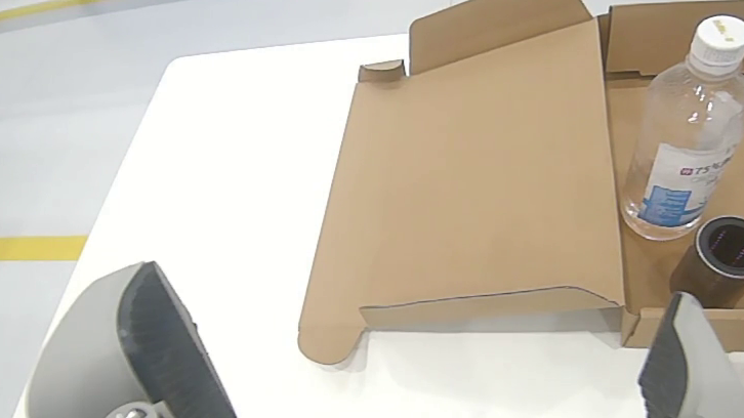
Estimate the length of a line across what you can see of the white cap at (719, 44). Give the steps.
Actual span: about 3.3 cm
Opposite edges: (710, 74), (729, 16)
Span in the image = sqrt((729 - 710)^2 + (74 - 16)^2) = 61 px
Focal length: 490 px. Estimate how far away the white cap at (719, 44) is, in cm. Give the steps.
Distance from the camera = focal length * actual span / span in the image = 490 * 3.3 / 61 = 26.5 cm
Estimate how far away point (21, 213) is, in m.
1.753
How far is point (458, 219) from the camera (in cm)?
42.5
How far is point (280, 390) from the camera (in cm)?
41.5
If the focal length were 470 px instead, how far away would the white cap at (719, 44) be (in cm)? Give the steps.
Distance from the camera = focal length * actual span / span in the image = 470 * 3.3 / 61 = 25.4 cm
